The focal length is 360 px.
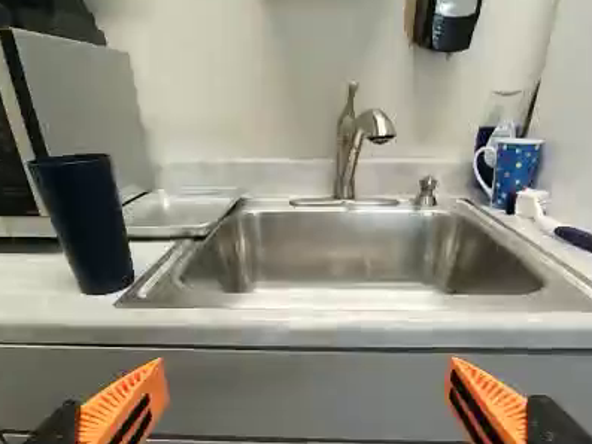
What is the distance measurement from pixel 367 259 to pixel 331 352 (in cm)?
46.2

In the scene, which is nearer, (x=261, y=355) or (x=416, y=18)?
(x=261, y=355)

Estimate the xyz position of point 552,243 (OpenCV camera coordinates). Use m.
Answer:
(0.461, 0.040, 0.633)

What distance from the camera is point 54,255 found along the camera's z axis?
1.994ft

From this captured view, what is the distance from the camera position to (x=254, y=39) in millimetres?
904

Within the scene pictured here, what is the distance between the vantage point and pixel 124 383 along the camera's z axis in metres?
0.144

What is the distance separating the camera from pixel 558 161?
763mm

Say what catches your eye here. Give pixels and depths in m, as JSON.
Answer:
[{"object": "blue mug", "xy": [513, 172], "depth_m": 0.798}, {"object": "microwave", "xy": [78, 96], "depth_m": 0.672}, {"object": "dark cup", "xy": [84, 222], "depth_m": 0.447}, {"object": "sink", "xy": [325, 248], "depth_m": 0.861}]

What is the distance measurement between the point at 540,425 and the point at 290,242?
0.760 meters

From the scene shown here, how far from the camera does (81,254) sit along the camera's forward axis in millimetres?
456

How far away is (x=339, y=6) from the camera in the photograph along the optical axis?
876mm

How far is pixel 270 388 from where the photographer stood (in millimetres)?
453

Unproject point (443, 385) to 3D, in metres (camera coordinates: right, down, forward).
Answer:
(0.195, 0.215, 0.436)

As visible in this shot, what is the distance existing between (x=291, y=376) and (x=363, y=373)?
0.094m

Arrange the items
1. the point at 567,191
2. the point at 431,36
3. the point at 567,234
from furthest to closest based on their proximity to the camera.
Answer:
the point at 431,36
the point at 567,191
the point at 567,234

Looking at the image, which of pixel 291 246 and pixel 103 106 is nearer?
pixel 103 106

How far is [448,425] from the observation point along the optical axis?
453 millimetres

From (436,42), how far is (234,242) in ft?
1.931
